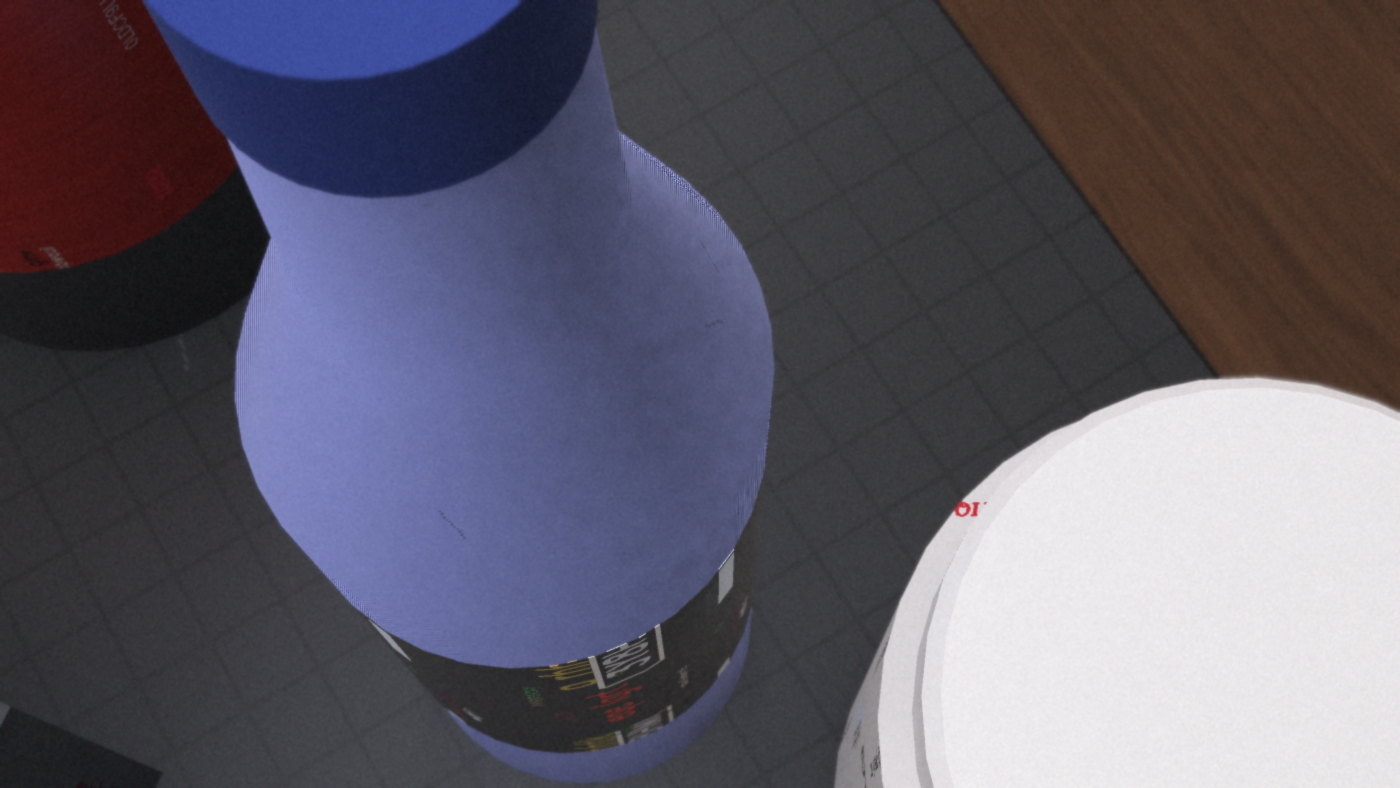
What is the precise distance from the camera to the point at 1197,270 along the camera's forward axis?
1.303 m

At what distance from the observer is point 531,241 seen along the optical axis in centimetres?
14.2

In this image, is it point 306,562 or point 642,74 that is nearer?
point 306,562

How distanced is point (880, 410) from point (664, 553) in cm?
15.9

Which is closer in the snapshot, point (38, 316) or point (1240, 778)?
point (1240, 778)

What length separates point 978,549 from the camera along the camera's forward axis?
0.217 metres

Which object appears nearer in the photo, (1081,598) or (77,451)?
(1081,598)

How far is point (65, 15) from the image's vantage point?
255 mm

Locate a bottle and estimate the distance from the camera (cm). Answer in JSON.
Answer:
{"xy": [495, 365], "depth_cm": 15.9}

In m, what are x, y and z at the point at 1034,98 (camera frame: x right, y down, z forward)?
(0.247, -0.218, 1.348)

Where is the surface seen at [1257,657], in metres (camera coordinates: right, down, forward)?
(0.065, 0.031, 0.213)

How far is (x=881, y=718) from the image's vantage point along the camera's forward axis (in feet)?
0.756

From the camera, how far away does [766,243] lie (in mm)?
357

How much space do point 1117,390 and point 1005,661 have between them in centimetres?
14.5

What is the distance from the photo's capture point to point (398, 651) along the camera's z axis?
0.236 m

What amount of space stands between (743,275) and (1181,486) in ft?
0.202

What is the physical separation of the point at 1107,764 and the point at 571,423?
81 mm

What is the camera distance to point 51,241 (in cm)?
30.4
